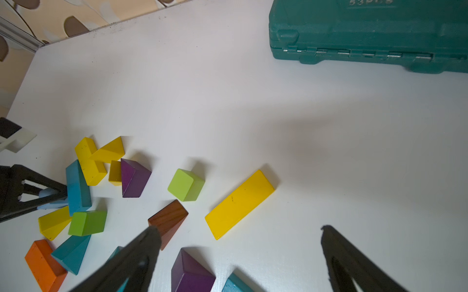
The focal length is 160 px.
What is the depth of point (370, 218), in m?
0.173
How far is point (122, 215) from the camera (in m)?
0.261
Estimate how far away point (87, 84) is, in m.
0.389
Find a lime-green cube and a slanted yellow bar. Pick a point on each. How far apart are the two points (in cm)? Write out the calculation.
Lime-green cube: at (185, 184), depth ~ 21.0 cm
Slanted yellow bar: at (239, 205), depth ~ 19.9 cm
Gap in the image plane ~ 7.2 cm
Depth gap = 21.0 - 19.9 = 1.1 cm
Straight-line distance = sqrt(gap in the image plane**2 + depth gap**2) = sqrt(7.2**2 + 1.1**2) = 7.3 cm
